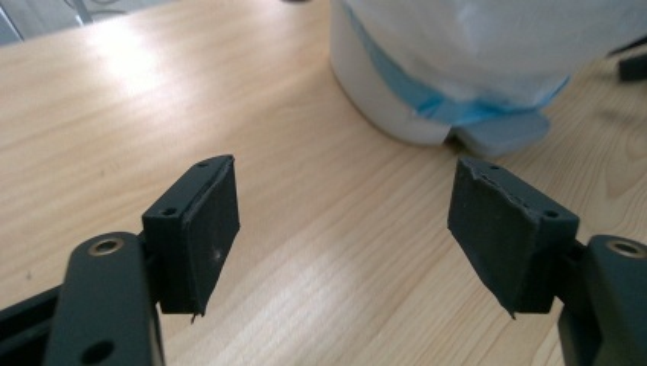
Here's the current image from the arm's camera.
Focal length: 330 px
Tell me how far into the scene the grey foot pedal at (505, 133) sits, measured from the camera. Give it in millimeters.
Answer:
238
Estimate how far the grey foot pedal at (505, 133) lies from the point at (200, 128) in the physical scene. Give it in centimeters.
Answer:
23.6
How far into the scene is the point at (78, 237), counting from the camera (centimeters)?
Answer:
20.8
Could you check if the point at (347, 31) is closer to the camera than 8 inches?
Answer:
no
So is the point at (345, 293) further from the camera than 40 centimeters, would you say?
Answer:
no
